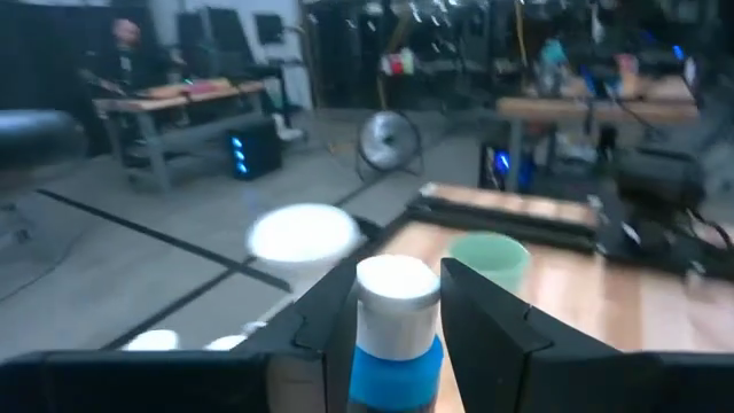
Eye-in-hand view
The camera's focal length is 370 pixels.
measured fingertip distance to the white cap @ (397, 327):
0.6 in
